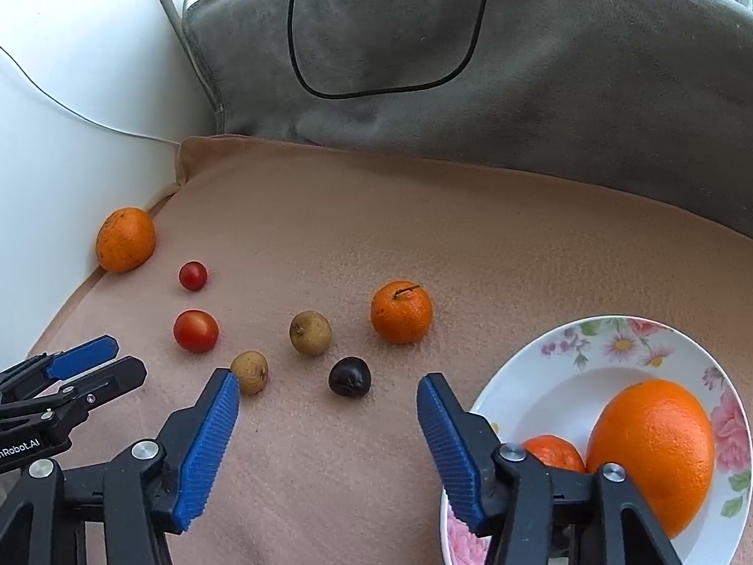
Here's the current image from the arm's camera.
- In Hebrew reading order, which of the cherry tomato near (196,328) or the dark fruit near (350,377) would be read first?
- The dark fruit.
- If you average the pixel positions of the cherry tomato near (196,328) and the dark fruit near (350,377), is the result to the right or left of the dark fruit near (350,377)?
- Left.
